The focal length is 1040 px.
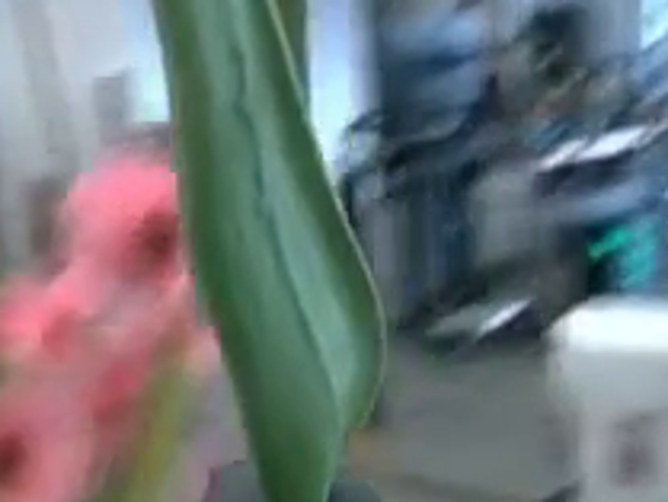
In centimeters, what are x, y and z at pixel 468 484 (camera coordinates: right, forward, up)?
(41.4, 328.5, -73.7)

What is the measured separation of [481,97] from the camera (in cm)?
473.4

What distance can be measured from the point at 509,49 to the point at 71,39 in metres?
1.938

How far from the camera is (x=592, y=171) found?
16.073 ft

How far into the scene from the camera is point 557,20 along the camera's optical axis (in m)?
4.855

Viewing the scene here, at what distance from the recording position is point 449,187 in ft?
15.536

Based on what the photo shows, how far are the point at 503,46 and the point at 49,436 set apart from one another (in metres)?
4.727

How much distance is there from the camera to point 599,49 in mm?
4897

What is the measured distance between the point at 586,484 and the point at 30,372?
2.646m

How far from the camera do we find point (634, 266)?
4.954 m

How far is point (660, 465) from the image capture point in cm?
252.9

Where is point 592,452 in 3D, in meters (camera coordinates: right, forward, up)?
(0.643, 2.673, -0.512)

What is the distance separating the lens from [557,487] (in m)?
3.229

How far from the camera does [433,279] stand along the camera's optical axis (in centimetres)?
472.8

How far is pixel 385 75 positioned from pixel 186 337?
446.1 cm

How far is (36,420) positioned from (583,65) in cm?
488.5

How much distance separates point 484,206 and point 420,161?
36.0cm

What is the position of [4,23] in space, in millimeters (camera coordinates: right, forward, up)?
(-1240, 3849, 850)
